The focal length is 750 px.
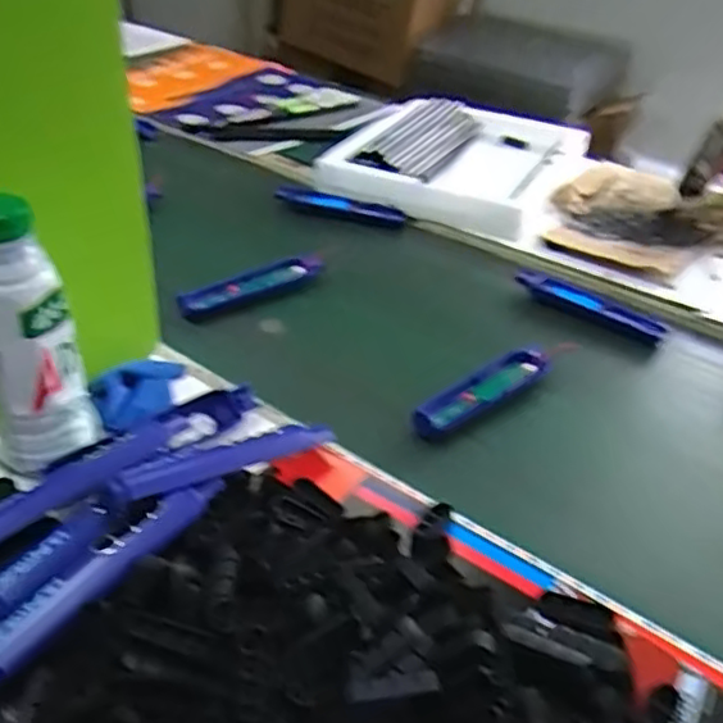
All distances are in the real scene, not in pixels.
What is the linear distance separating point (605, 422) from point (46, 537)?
18.97 inches

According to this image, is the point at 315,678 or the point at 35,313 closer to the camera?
the point at 315,678

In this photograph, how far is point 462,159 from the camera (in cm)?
114.1

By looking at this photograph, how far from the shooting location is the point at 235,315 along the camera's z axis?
2.532ft

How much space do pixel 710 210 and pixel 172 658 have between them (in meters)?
0.936

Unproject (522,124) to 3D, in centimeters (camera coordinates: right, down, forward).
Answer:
(27.3, -40.1, 127.6)

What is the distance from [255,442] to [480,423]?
0.710ft

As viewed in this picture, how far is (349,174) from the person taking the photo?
1.016m

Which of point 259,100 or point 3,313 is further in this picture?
point 259,100

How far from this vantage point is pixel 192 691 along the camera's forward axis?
1.232ft

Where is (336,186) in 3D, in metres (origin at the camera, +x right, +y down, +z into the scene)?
(-0.034, -0.235, 1.013)

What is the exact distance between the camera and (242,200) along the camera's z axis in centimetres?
99.7

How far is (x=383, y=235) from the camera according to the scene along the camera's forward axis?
967 millimetres

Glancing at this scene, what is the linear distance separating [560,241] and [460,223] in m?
0.127

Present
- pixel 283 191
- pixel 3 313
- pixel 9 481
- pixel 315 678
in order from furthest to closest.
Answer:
1. pixel 283 191
2. pixel 9 481
3. pixel 3 313
4. pixel 315 678

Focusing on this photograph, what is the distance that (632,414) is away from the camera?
705 mm

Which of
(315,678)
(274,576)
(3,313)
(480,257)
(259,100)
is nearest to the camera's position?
(315,678)

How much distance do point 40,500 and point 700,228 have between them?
2.948 feet

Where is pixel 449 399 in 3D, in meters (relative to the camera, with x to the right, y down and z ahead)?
(0.077, 0.033, 0.658)

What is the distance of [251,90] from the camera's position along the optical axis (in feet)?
4.696

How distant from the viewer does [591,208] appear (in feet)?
3.450

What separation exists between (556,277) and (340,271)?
9.91 inches

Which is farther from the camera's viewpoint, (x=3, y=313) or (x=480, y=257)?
(x=480, y=257)
